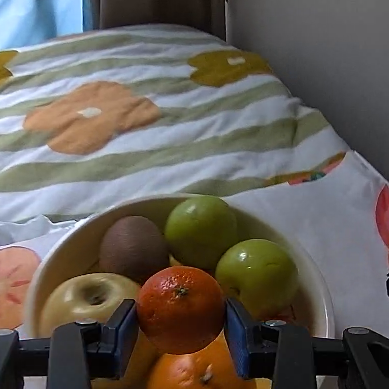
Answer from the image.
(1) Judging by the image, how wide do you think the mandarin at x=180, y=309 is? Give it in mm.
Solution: 32
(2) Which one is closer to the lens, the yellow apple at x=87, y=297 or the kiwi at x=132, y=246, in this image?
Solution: yellow apple
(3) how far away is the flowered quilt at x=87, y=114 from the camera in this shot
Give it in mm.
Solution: 781
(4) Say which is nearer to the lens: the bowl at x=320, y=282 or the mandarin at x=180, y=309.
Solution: mandarin
